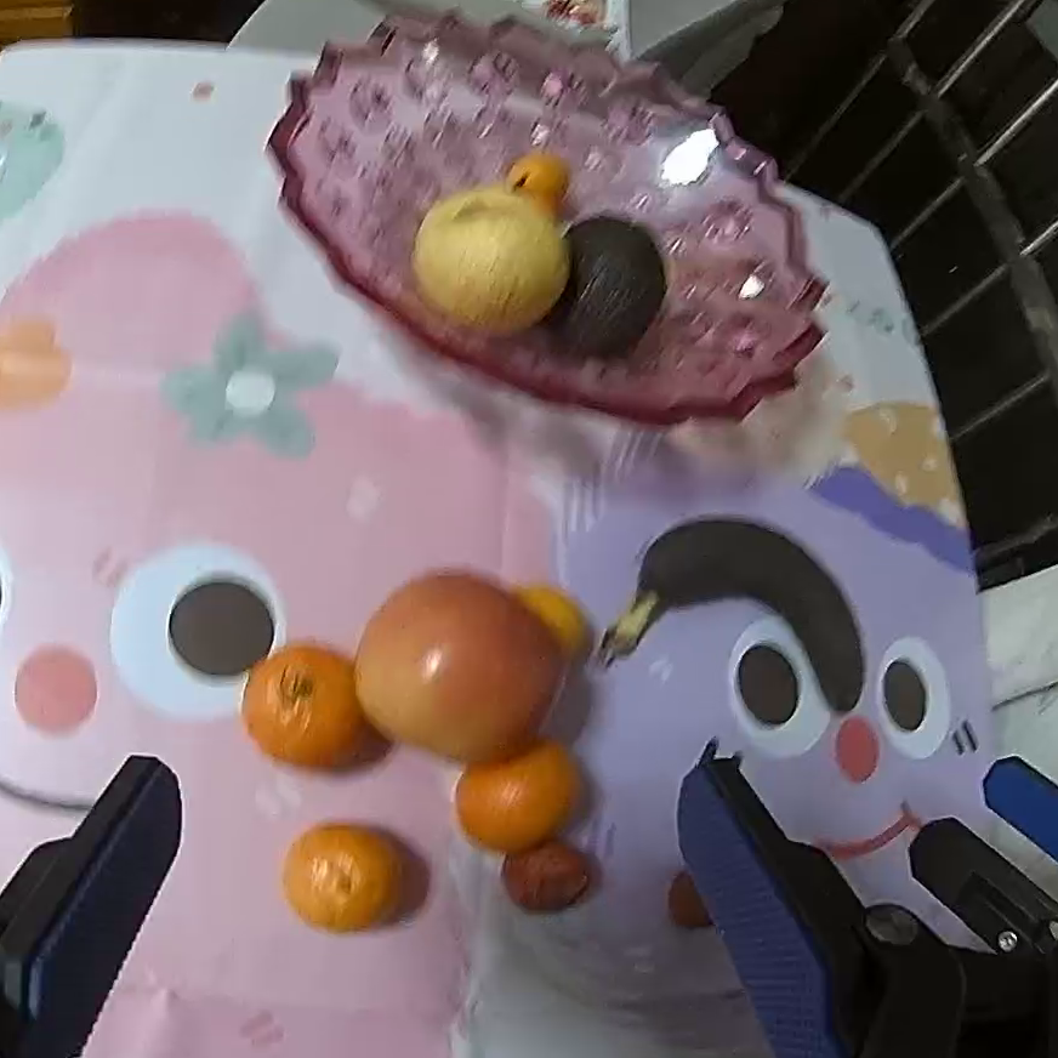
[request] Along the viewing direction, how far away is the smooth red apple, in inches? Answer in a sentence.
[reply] The smooth red apple appears at a camera distance of 8.7 inches.
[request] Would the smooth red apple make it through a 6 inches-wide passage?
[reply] yes
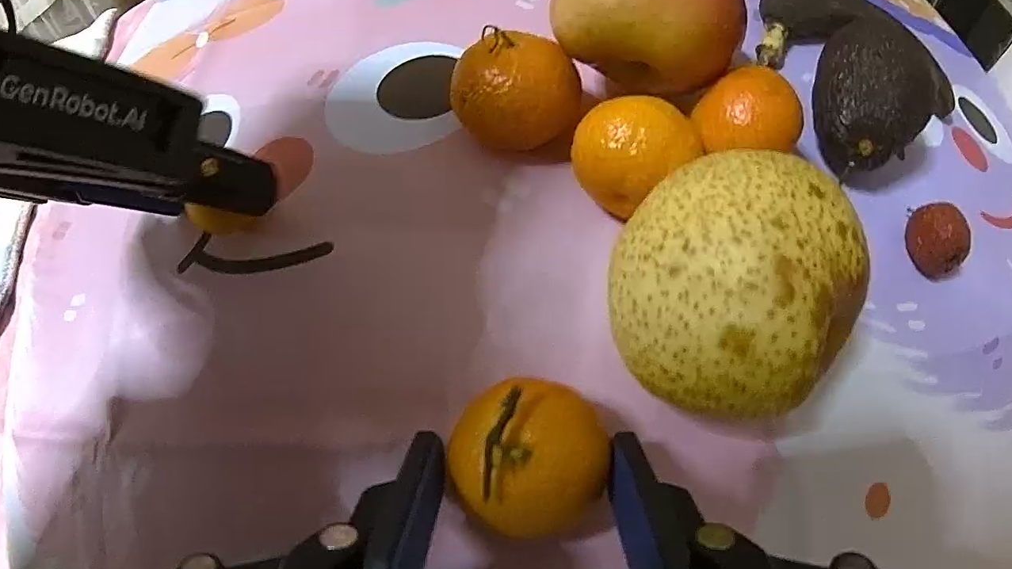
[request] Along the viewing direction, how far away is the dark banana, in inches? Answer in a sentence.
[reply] The dark banana appears at a camera distance of 7.2 inches.
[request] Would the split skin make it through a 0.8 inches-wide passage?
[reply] no
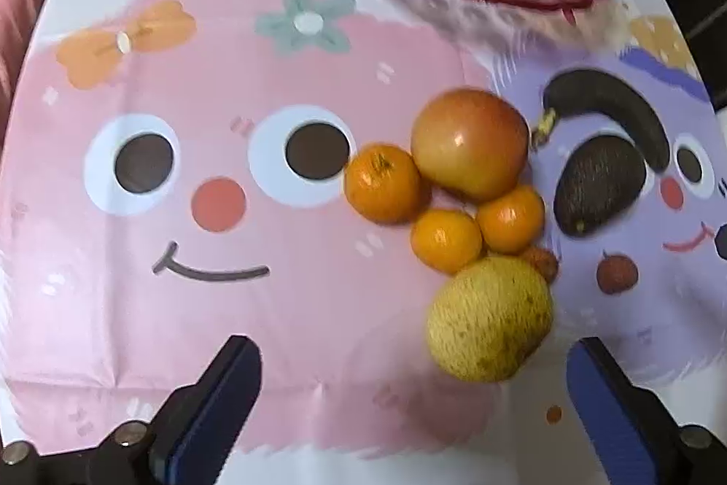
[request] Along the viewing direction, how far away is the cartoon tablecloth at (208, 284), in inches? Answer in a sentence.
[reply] The cartoon tablecloth appears at a camera distance of 9.2 inches.
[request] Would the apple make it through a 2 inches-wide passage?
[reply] no
